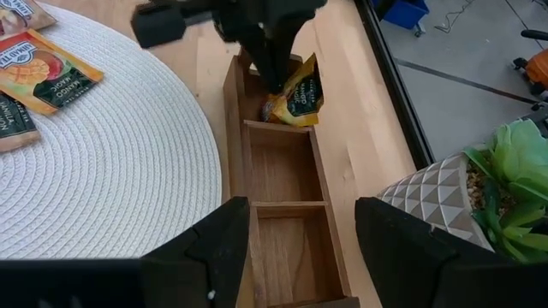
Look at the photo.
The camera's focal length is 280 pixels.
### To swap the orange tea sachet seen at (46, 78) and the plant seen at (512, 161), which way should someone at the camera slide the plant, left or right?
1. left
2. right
1.

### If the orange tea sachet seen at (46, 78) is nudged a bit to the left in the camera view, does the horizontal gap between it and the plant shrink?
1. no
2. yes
1.

